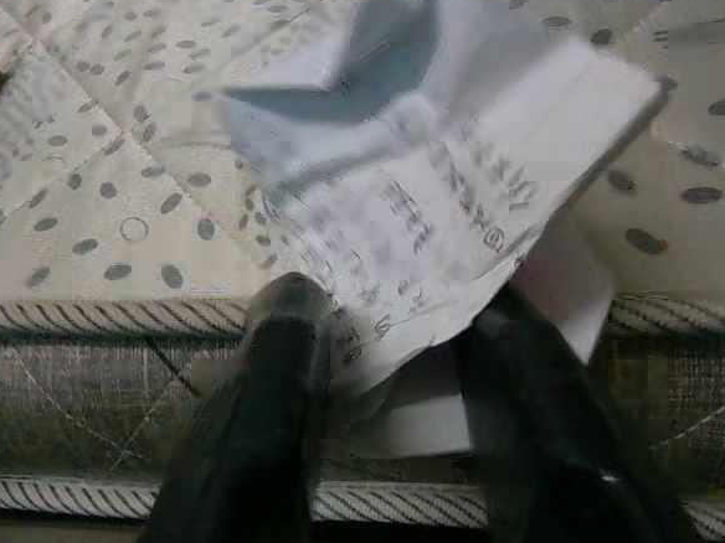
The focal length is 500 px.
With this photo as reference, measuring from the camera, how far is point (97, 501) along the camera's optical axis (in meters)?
0.164

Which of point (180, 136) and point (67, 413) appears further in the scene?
point (180, 136)

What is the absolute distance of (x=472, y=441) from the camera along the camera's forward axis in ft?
0.294

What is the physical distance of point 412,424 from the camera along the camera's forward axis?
0.334ft

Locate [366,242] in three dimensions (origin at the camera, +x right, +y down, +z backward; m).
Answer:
(0.001, -0.006, -0.113)

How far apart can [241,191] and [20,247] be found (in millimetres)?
73

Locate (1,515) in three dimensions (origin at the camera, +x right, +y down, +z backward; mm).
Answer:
(-128, 86, -176)

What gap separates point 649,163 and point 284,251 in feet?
0.300

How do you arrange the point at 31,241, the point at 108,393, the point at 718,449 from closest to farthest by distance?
the point at 718,449, the point at 108,393, the point at 31,241

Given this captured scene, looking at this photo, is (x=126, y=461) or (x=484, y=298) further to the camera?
(x=126, y=461)

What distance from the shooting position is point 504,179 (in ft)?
0.299

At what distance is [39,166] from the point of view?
6.87 inches

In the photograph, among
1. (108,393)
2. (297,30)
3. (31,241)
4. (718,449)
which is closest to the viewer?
(718,449)

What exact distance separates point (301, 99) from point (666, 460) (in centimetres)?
11.6

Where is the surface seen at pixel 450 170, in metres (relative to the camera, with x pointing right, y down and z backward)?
(0.017, -0.020, -0.100)

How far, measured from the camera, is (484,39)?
0.095 metres

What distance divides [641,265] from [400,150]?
5.6 centimetres

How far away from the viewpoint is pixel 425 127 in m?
0.105

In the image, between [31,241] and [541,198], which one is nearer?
[541,198]

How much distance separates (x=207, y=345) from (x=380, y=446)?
0.048 m

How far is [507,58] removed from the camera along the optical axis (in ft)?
0.308

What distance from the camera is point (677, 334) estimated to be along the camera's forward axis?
10.2cm

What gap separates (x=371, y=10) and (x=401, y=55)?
0.010 m
